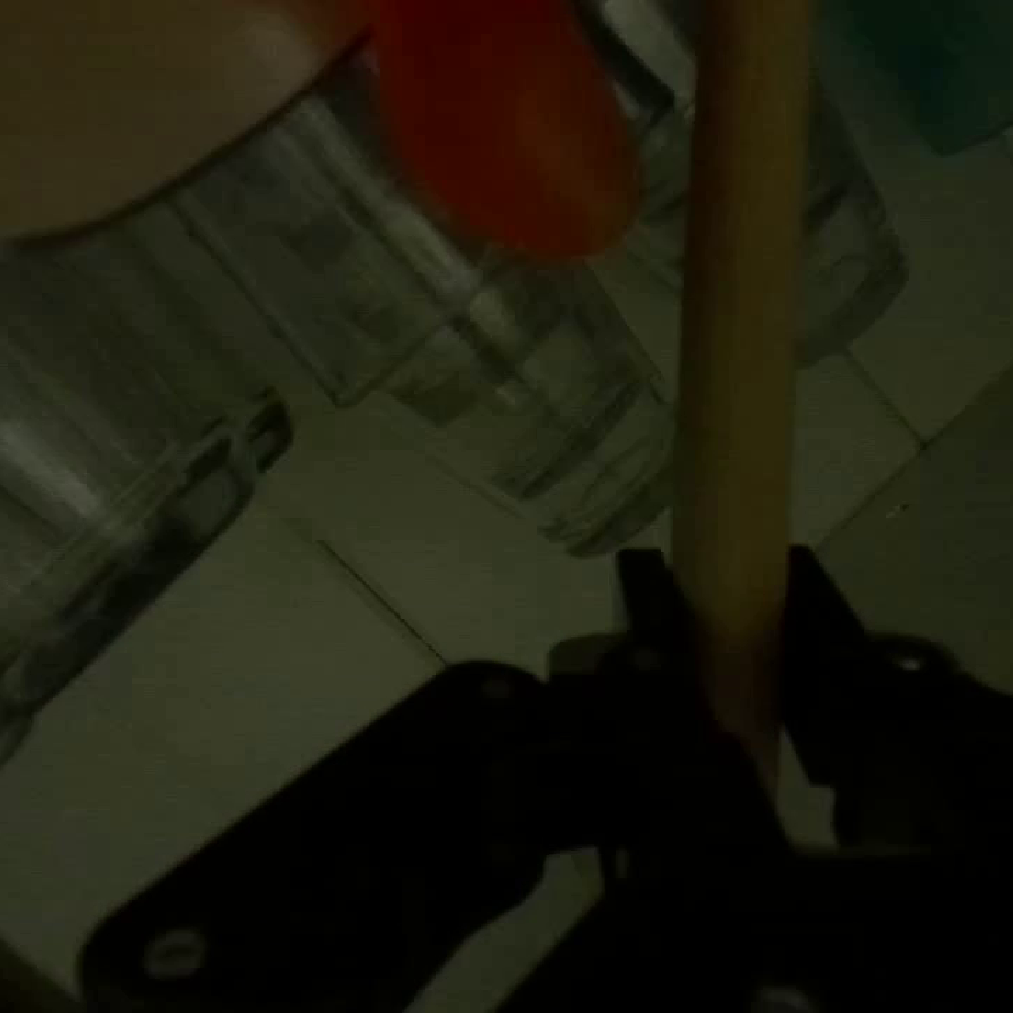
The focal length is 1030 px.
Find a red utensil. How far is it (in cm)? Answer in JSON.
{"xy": [515, 127], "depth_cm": 12.8}
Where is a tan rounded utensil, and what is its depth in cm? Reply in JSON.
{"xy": [137, 113], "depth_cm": 10.5}
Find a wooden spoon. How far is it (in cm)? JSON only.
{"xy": [744, 282], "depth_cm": 14.4}
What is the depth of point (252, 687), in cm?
31.9
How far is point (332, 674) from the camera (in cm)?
32.2
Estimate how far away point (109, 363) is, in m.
0.175
